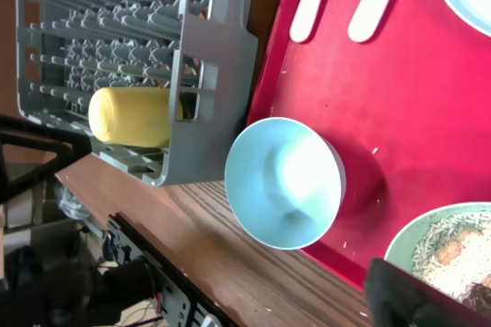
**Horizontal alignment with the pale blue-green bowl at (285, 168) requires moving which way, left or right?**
right

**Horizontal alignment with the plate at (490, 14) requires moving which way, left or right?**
right

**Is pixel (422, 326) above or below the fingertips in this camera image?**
below

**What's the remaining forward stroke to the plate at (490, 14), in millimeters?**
143 millimeters

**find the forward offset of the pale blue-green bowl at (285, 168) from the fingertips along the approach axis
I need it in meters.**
0.205 meters

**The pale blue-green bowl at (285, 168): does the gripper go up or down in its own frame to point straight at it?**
down

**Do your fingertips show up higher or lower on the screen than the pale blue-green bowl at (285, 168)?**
lower

